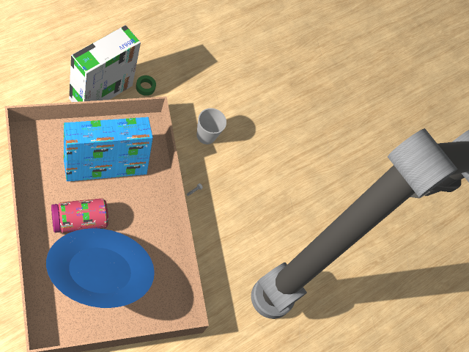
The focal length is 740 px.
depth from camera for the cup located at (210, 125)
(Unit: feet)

6.5 feet

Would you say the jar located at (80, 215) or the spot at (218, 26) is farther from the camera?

the spot at (218, 26)

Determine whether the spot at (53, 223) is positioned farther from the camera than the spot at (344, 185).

no

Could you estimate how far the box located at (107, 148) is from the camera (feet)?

5.7 feet

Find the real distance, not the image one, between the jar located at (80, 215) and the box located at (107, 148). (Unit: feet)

0.6 feet

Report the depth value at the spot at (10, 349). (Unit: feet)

5.4 feet

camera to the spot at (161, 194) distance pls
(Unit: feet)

6.1 feet

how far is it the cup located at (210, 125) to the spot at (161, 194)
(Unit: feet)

0.8 feet

